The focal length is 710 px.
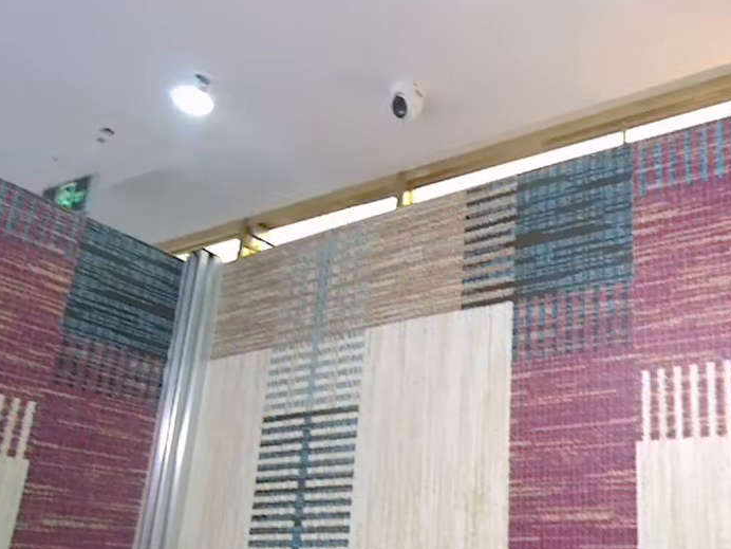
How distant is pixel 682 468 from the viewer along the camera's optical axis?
0.53 m

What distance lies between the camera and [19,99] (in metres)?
0.84

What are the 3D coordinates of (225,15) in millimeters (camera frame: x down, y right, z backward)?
(-192, -98, -674)

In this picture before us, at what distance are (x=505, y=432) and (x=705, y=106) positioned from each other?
1.107ft

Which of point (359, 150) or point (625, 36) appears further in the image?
point (359, 150)

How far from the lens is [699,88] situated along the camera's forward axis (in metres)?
0.61

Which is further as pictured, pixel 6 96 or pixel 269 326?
pixel 269 326

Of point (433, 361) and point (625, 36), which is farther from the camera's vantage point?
point (433, 361)

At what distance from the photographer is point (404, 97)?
0.71 m

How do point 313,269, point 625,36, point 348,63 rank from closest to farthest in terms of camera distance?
1. point 625,36
2. point 348,63
3. point 313,269

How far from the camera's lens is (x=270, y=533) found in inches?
33.39

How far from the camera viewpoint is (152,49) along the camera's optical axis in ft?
2.40

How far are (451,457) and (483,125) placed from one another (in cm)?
31.0

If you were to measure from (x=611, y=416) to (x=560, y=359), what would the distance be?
0.245 ft

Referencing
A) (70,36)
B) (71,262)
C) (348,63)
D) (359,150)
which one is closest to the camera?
(348,63)

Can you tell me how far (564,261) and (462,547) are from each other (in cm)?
27.3

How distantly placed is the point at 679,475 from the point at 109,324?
714mm

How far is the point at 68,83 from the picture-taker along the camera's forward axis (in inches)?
31.65

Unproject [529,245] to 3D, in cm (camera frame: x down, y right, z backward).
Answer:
(-2.7, 16.3, -69.9)

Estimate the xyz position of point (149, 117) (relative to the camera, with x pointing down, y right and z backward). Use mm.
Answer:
(-138, -194, -834)

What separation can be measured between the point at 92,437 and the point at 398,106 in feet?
1.72

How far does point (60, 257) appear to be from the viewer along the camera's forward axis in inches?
38.18

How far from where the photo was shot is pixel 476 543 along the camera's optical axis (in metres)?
0.65
